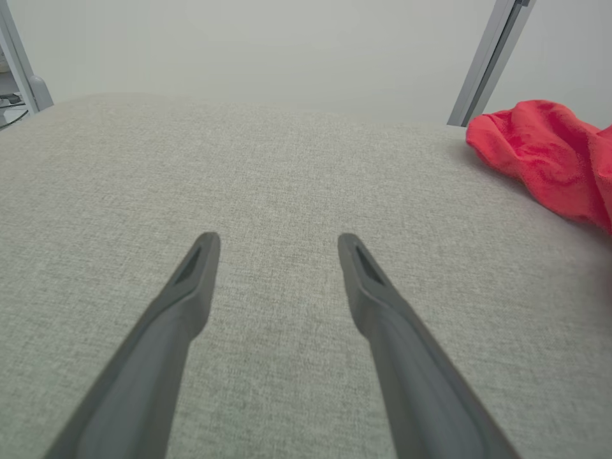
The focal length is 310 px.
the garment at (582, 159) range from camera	0.22 m
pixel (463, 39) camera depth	0.55 m
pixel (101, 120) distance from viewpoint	0.31 m
